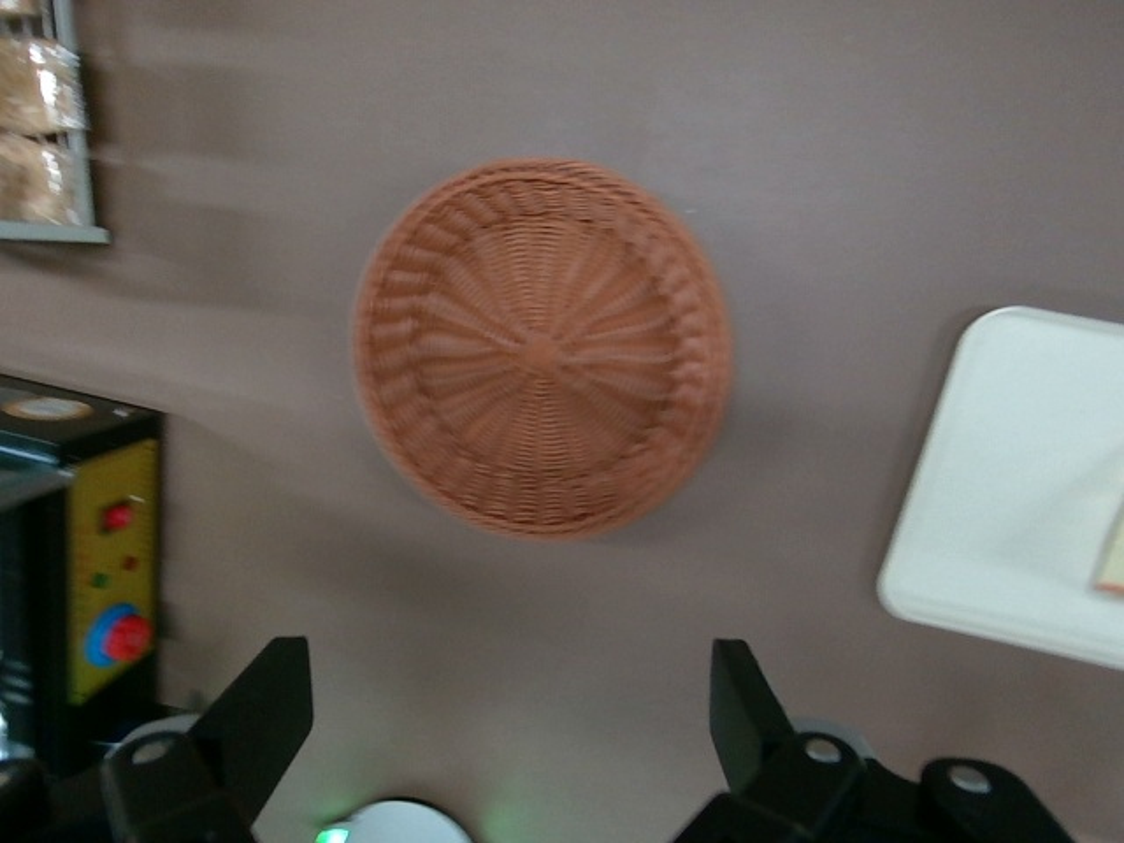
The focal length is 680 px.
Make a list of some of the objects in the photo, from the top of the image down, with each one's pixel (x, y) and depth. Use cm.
1. clear plastic food bag: [39, 83], 53.7 cm
2. clear plastic food bag: [36, 178], 55.4 cm
3. brown wicker basket: [541, 346], 56.2 cm
4. black and yellow machine: [81, 475], 55.5 cm
5. white plastic tray: [1012, 506], 54.5 cm

